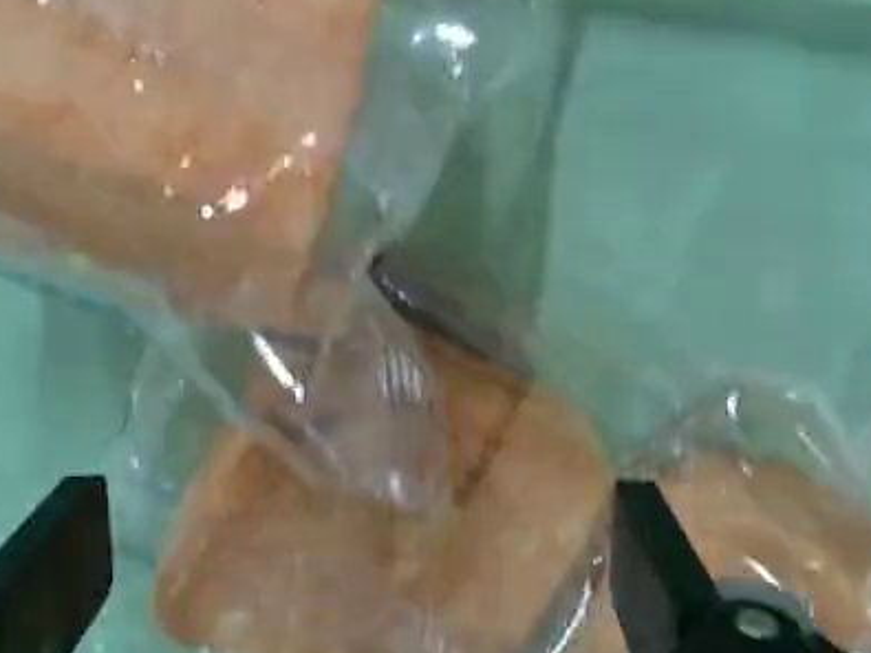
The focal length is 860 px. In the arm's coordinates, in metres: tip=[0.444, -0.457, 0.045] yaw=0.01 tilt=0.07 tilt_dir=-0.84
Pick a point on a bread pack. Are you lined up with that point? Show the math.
Bread pack: at (384, 557)
Going straight down, the gripper lands at: (366, 481)
Offset right in the image ≈ 0.003 m
Offset up in the image ≈ -0.014 m
Image right, in the arm's axes = (cos(yaw), sin(yaw)) = (cos(0.01), sin(0.01)) = (1.000, 0.010)
Image up, in the arm's axes = (-sin(yaw), cos(yaw)) = (-0.010, 1.000)
Move = offset right × image right + offset up × image up = 0.003 × (1.000, 0.010) + (-0.014) × (-0.010, 1.000) = (0.003, -0.014) m
Target = tip + move = (0.444, -0.457) + (0.003, -0.014) = (0.447, -0.471) m
Length of the move = √(0.003² + (-0.014)²) = 0.014 m
Lined up (within 0.02 m)? 0.014 < 0.02, so yes
